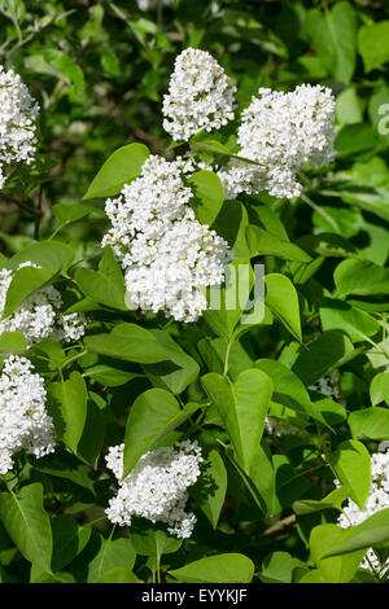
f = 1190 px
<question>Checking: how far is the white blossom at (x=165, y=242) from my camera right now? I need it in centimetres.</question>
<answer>Estimated at 97.4cm.</answer>
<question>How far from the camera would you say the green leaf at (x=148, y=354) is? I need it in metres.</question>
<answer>Roughly 0.953m from the viewpoint.</answer>
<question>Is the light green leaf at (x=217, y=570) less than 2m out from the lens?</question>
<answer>yes</answer>
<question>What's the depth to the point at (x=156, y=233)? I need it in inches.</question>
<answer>It's roughly 38.6in from the lens.</answer>
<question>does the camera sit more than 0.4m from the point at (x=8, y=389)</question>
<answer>yes</answer>
